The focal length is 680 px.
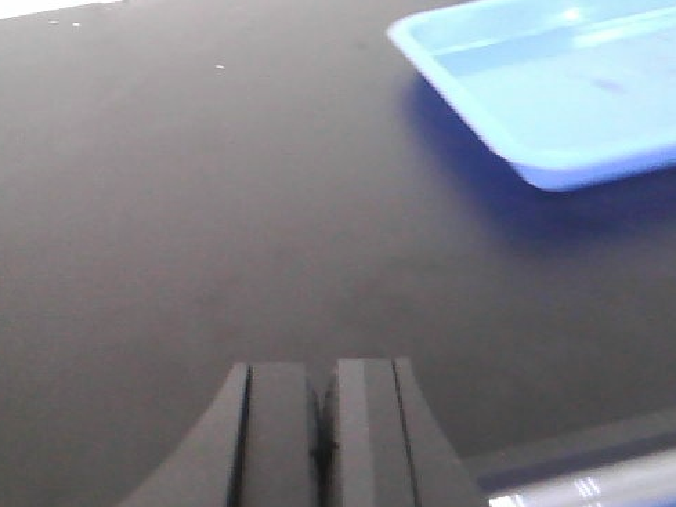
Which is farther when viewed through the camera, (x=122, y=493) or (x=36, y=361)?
(x=36, y=361)

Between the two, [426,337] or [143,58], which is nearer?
[426,337]

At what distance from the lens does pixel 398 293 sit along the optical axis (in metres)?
0.326

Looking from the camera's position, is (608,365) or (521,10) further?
(521,10)

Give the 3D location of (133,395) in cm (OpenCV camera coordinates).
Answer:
(-8.9, 6.2, 29.6)

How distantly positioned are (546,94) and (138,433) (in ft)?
1.154

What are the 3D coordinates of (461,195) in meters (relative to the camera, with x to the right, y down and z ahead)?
(0.069, -0.033, 0.384)

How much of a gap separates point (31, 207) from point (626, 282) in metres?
0.351

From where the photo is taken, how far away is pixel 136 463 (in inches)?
10.56

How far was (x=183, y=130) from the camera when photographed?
1.626 ft

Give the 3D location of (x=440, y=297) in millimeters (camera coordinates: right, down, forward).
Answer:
(48, 21, 321)

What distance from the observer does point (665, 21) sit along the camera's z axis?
55.5 centimetres

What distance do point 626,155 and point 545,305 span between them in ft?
0.317

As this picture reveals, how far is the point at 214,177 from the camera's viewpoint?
43.5 centimetres

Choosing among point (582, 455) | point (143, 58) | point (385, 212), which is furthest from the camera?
point (143, 58)

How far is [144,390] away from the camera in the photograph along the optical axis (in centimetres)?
29.8

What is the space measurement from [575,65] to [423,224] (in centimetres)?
22.6

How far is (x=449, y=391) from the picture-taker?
0.278 metres

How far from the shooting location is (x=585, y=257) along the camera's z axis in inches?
13.11

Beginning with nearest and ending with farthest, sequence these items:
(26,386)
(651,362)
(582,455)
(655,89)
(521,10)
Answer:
1. (582,455)
2. (651,362)
3. (26,386)
4. (655,89)
5. (521,10)

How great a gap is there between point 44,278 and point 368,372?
0.309 meters

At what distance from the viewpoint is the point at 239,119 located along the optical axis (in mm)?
499

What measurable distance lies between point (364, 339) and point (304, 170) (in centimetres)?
15.6
